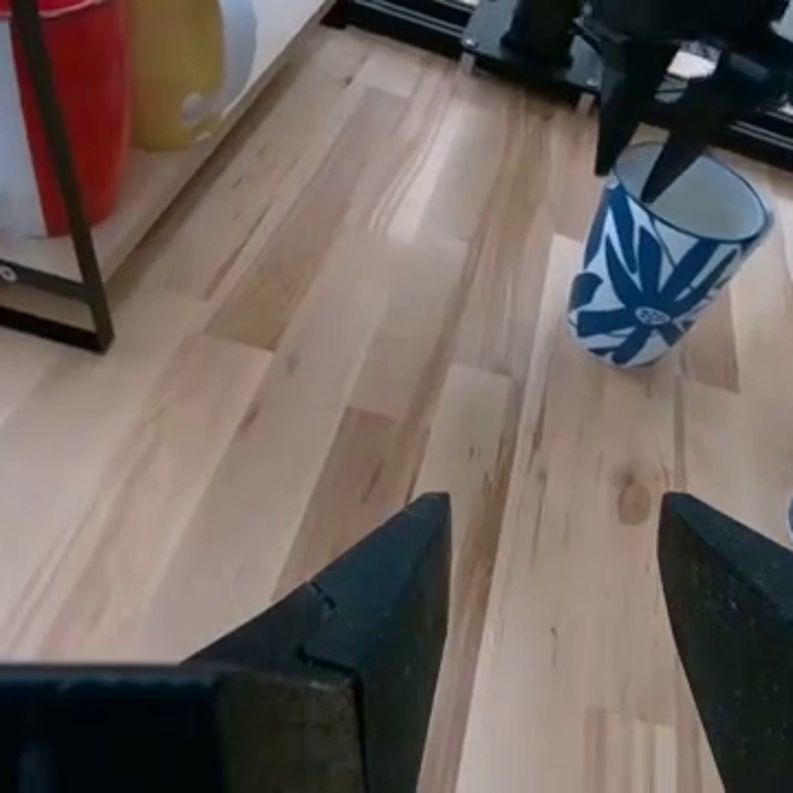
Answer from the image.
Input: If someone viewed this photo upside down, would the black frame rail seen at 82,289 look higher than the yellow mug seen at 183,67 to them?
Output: yes
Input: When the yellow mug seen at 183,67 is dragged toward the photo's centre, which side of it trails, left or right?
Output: left
